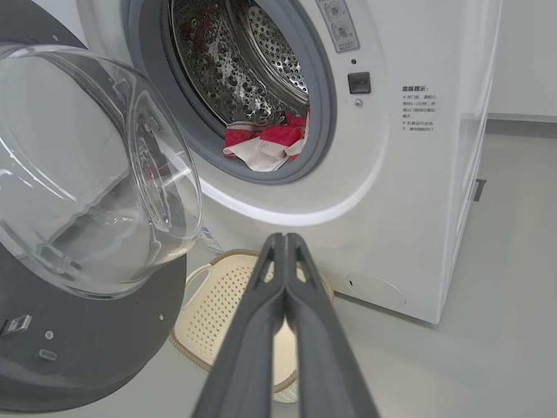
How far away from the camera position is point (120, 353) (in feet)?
0.908

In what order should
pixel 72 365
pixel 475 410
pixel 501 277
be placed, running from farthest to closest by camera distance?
pixel 501 277, pixel 475 410, pixel 72 365

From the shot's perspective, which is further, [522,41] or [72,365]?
[522,41]

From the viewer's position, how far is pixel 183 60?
0.523 m

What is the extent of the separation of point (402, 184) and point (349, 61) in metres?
0.145

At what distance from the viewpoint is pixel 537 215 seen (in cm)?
64.6

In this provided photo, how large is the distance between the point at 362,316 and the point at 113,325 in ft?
1.514

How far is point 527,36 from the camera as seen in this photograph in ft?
2.185

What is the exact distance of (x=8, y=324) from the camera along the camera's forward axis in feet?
0.629

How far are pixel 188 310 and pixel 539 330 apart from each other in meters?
0.609

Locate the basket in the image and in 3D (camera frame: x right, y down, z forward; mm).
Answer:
[223,297], at (-119, 190, 651)

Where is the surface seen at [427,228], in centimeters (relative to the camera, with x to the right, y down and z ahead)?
(18.6, 2.4, 38.7)

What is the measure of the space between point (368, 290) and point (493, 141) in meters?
0.627

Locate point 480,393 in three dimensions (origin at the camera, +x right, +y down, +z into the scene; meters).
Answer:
(0.307, 0.279, 0.438)

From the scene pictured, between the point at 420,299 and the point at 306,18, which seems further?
the point at 420,299

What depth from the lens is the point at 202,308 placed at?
1.999 feet

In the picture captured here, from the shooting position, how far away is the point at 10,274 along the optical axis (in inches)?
7.84

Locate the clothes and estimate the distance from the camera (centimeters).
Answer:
[266,142], 51.4 centimeters

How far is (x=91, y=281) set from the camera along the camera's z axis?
10.29 inches
